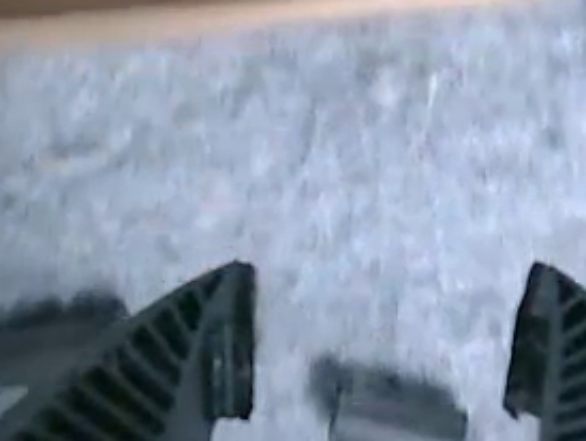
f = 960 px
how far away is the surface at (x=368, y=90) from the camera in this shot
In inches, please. 10.0 inches.
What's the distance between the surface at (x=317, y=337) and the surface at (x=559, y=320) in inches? 6.0 inches.
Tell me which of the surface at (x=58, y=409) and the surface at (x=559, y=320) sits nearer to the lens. The surface at (x=58, y=409).
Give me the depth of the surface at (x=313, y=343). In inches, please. 10.4 inches.
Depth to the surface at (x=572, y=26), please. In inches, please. 9.8 inches.
